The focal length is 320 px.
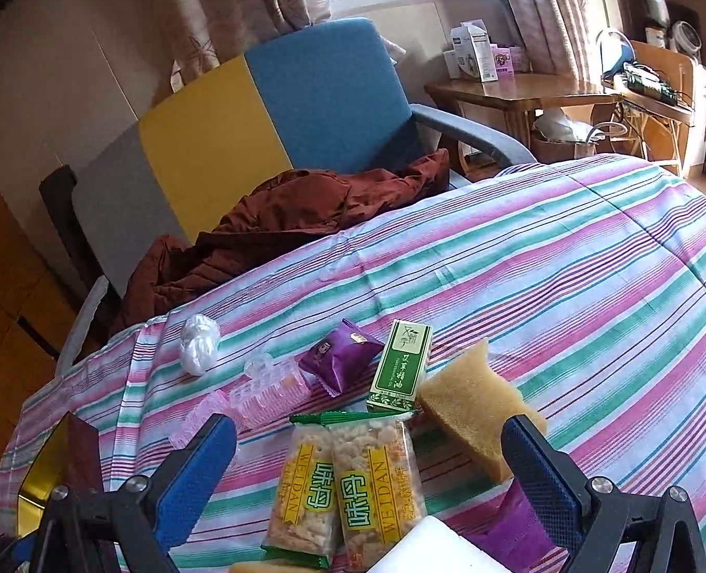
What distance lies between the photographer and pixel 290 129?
31.21 inches

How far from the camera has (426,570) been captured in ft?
0.314

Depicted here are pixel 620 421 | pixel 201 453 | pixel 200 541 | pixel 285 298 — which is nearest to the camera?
pixel 201 453

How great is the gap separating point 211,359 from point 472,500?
0.903ft

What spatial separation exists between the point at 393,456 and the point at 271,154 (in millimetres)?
843

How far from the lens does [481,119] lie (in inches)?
36.77

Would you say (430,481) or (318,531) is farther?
(430,481)

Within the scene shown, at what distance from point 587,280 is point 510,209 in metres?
0.140

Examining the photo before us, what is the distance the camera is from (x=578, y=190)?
1.109 feet

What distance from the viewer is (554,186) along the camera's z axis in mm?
357

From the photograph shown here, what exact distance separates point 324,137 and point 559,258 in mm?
727

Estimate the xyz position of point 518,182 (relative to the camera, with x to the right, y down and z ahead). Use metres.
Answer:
(0.226, -0.151, 0.386)

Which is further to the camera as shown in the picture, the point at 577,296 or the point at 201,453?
the point at 577,296

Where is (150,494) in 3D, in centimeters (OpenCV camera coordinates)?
(-5.2, 5.0, 5.5)

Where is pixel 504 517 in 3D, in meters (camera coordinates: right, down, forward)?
(0.080, 0.119, 0.120)

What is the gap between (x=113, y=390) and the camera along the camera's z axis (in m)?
0.352

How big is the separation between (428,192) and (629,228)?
13.77 inches

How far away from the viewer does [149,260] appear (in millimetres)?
549

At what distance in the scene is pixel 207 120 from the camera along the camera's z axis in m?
0.745

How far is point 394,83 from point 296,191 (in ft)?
1.789

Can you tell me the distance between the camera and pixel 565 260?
0.262 meters

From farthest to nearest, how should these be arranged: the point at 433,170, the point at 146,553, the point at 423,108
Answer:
the point at 423,108
the point at 433,170
the point at 146,553
